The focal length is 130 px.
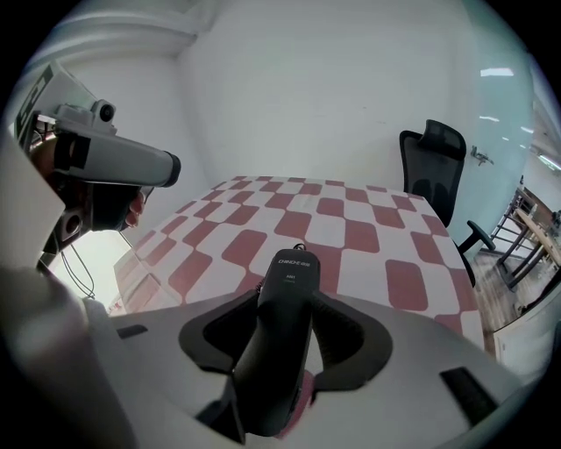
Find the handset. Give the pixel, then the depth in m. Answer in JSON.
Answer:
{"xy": [285, 324], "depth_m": 0.088}

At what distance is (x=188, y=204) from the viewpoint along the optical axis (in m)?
0.426

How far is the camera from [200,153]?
1.192 m

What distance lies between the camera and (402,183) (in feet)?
2.412

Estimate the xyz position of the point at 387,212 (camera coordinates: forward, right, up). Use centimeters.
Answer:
(27.6, 25.7, 3.1)

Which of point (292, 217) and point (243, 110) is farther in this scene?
point (243, 110)

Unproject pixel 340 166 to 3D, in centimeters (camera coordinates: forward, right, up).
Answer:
(85.8, 41.5, 42.2)

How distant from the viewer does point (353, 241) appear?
0.222 metres

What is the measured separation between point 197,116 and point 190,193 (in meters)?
0.784

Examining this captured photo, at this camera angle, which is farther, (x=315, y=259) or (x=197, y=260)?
(x=197, y=260)

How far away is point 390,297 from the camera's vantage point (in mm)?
136

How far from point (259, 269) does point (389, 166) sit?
104.2 cm

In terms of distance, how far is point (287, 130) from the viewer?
825 mm

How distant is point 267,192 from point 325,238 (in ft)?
0.830

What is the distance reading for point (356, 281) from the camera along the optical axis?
6.51 inches

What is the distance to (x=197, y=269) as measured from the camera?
20.5cm

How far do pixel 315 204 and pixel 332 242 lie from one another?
13.1cm

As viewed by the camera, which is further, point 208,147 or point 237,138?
point 208,147
